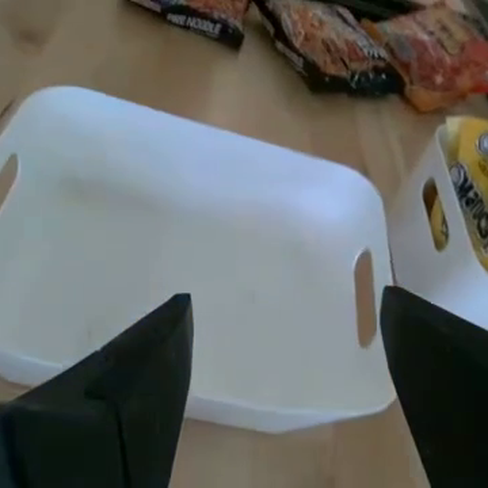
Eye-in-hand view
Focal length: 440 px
[INFO] the packet seen at <339, 61> lateral offset: Right 3.5 inches
[INFO] fingertips to the packet seen at <339, 61> along approach axis: 14.0 inches
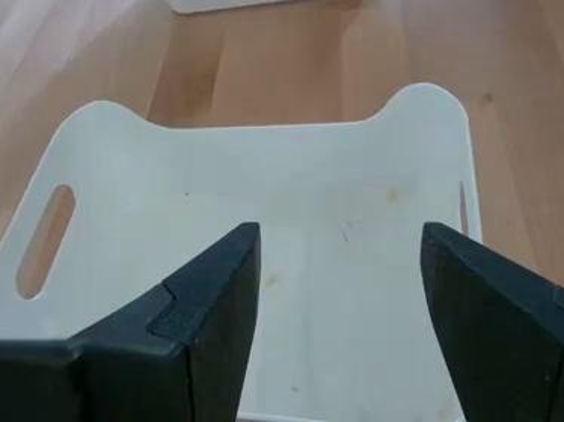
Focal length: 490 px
[INFO] the white tray seen at <341, 186> lateral offset: Right 0.6 inches
[INFO] fingertips to the white tray seen at <341, 186> along approach axis: 6.2 inches
